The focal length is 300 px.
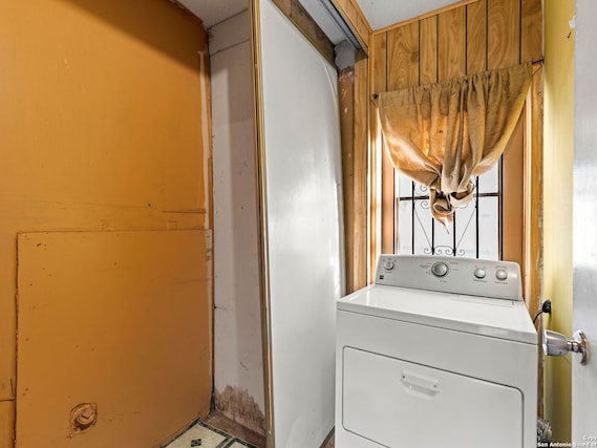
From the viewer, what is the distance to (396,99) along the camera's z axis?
6.05 feet

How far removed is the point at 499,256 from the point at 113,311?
198 centimetres

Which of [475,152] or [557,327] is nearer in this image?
[557,327]

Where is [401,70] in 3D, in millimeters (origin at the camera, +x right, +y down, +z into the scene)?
(640, -958, 1865)

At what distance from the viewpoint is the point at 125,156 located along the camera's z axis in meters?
1.34

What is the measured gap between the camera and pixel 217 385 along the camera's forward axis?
1.76m

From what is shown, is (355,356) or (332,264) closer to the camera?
(355,356)

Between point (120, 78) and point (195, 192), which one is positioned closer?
point (120, 78)

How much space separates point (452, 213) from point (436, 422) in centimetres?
113

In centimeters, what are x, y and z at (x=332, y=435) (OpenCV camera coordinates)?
(18, 118, 165)

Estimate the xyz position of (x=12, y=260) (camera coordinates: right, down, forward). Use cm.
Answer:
(-100, 13, 101)

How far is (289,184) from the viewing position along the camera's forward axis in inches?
53.5

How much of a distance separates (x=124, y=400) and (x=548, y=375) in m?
1.95

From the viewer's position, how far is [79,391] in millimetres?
1171

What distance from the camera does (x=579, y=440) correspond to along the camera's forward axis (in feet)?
1.80

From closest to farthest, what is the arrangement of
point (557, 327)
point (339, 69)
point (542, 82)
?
1. point (557, 327)
2. point (542, 82)
3. point (339, 69)

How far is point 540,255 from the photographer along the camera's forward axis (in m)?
1.53

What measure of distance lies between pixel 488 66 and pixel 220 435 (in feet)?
8.16

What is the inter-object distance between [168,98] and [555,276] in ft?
6.34

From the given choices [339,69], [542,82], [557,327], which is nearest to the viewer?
[557,327]

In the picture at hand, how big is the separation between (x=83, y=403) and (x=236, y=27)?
1.96 metres

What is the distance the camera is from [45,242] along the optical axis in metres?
1.08

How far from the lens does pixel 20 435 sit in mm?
1016
